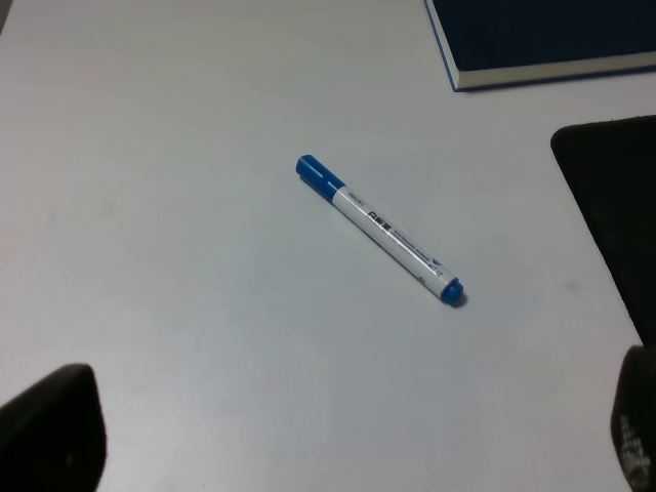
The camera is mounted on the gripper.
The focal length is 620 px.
Query: From the camera, how far is point (248, 341) (centimeters)? Number only.
Result: 35.7
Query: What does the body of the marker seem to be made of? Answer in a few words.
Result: White plastic
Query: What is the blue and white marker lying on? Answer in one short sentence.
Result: The marker is lying on a pale, smooth surface.
Query: Camera-to-point (255, 388) range (centimeters)? Number only.
Result: 34.3
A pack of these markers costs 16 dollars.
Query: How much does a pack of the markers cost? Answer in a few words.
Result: 16 dollars
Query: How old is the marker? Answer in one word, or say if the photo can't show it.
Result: Unknown
Query: The notebook at (543, 42) is further than point (308, 235) by how much (centimeters)? Number only.
Result: 8.2
Query: How far apart are the pen at (381, 231) and the notebook at (543, 42) in real space, point to point (centimeters)? Number only.
Result: 21.8
